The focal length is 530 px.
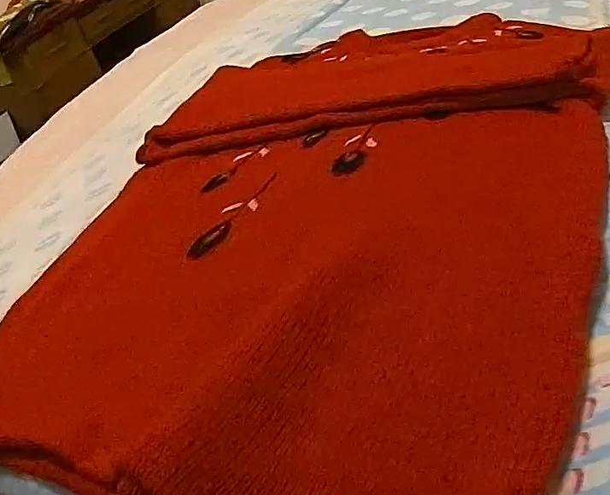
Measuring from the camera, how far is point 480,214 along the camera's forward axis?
212 mm

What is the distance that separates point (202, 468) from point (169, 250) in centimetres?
18.0

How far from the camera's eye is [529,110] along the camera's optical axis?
11.65 inches

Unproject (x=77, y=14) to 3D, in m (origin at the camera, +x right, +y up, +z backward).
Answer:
(-0.985, 1.012, -1.902)

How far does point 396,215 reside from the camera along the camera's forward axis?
229 mm

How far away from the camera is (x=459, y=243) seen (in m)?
0.197

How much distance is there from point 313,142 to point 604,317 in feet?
0.791

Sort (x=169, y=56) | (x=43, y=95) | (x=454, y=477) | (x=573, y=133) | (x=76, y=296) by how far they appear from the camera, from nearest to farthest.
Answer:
(x=454, y=477)
(x=573, y=133)
(x=76, y=296)
(x=169, y=56)
(x=43, y=95)

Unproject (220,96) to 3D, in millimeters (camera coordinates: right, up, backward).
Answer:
(-84, 144, -484)

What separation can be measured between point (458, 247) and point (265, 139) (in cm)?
22.7

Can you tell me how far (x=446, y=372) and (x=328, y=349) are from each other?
3.8cm

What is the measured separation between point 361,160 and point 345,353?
6.44 inches

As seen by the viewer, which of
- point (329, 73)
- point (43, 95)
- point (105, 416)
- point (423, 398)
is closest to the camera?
point (423, 398)

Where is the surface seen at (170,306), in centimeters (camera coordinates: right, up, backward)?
(-6.3, -2.5, -24.0)

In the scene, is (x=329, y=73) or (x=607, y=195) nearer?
(x=607, y=195)

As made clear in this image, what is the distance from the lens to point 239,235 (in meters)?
0.274

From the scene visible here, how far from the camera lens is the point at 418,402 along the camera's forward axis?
0.456ft

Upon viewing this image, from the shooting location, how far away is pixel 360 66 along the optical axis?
434 millimetres

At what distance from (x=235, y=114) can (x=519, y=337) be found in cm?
33.1

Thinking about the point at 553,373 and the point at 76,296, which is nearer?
the point at 553,373

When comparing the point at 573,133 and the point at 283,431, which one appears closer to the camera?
the point at 283,431

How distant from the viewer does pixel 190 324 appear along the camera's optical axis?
220 mm

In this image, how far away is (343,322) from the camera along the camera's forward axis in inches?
6.73
